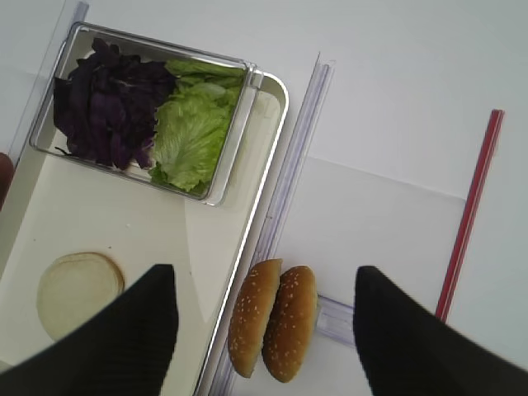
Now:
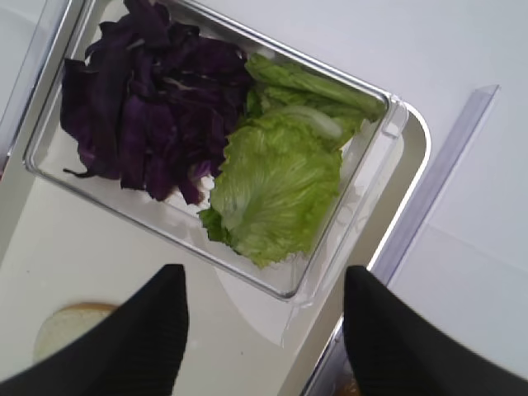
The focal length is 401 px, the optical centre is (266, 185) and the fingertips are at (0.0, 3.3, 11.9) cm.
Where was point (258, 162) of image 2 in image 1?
[179, 123]
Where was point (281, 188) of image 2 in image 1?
[195, 135]
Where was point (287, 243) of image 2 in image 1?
[204, 171]
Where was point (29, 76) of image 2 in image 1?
[36, 102]
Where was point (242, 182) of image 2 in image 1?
[172, 140]
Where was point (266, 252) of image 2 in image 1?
[191, 180]
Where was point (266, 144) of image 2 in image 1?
[183, 110]
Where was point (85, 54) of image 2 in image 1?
[68, 76]
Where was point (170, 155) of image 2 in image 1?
[123, 129]
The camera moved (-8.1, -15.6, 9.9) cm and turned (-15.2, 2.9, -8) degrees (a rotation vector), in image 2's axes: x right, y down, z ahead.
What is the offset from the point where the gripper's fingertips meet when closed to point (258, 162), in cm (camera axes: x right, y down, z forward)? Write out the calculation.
Same point in image 1: (179, 123)
Lens distortion: small
Corrected for the turn = (179, 123) rotated by (15.2, -2.9, 8) degrees = (167, -9)
Shift in y = -9 - 162 = -171 px
Pixels from centre = -9 - 185 = -194 px
Depth = (focal length * move down - pixels from centre * move ahead) / shift = (401 * (-15.6) - (-194) * 9.9) / (-171) = (-6255.6 - (-1920.6)) / (-171) = -4335 / (-171) = 25.4 cm
Right of the camera = (x - centre x) * depth / focal length = (258 - 266) * 25.4 / 401 = -0.5 cm
Down from the camera = (y - centre y) * depth / focal length = (162 - 185) * 25.4 / 401 = -1.5 cm
Offset = (right, down, depth) - fingertips = (-0.5, -1.5, 25.4) - (0.0, 3.3, 11.9) = (-0.5, -4.8, 13.5) cm
Would the fingertips close on that exact spot? no
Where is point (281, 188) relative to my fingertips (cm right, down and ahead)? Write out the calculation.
Same point in image 1: (195, 135)
Lens distortion: small
Corrected for the turn = (195, 135) rotated by (15.2, -2.9, 8) degrees = (184, 8)
Shift in y = 8 - 188 = -180 px
Pixels from centre = 8 - 185 = -177 px
Depth = (focal length * move down - pixels from centre * move ahead) / shift = (401 * (-15.6) - (-177) * 9.9) / (-180) = (-6255.6 - (-1752.3)) / (-180) = -4503.3 / (-180) = 25.0 cm
Right of the camera = (x - centre x) * depth / focal length = (281 - 266) * 25.0 / 401 = 0.9 cm
Down from the camera = (y - centre y) * depth / focal length = (188 - 185) * 25.0 / 401 = 0.2 cm
Offset = (right, down, depth) - fingertips = (0.9, 0.2, 25.0) - (0.0, 3.3, 11.9) = (0.9, -3.1, 13.1) cm
Would the fingertips close on that exact spot? no
